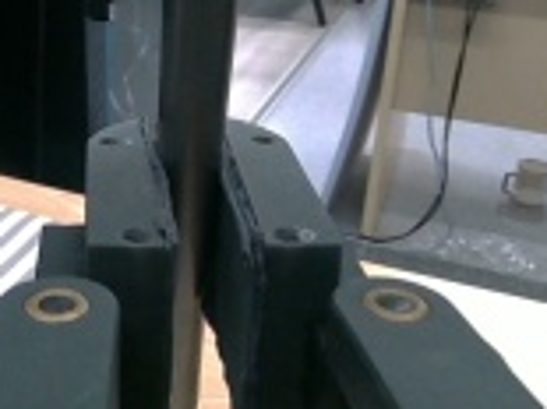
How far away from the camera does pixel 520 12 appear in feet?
5.199

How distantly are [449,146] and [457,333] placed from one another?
240.5 centimetres

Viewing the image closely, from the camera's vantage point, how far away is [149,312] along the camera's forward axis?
8.0 cm

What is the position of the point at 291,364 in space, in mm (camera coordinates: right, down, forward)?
(1, 17, 84)

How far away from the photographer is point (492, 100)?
1683mm

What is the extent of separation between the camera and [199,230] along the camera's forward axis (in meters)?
0.094

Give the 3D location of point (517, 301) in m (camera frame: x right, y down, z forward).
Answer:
(0.165, 0.066, 0.588)

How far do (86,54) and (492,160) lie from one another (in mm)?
1282

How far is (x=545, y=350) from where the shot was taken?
21.34 inches

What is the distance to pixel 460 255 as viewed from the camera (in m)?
1.887

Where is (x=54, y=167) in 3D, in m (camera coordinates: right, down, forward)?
(-0.489, -0.082, 1.668)

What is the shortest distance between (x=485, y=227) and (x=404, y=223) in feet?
0.656

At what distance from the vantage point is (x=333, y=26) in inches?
136.73

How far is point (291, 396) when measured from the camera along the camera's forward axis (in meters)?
0.086

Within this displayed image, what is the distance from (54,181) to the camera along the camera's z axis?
1683 mm

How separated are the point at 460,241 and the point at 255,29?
1714mm

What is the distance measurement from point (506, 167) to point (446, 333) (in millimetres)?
2332
